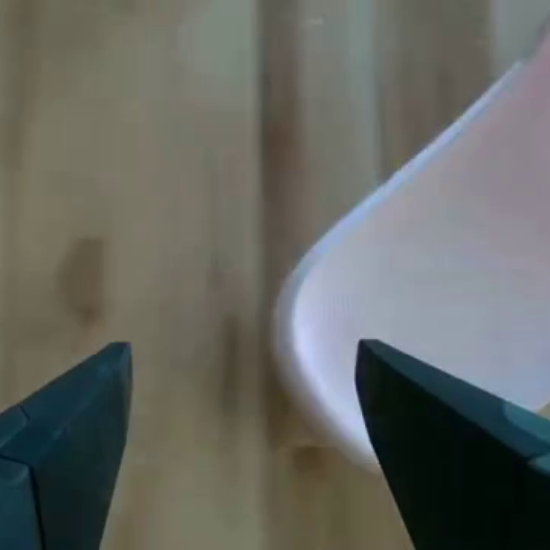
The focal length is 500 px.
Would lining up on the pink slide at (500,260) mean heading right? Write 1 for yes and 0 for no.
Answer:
1
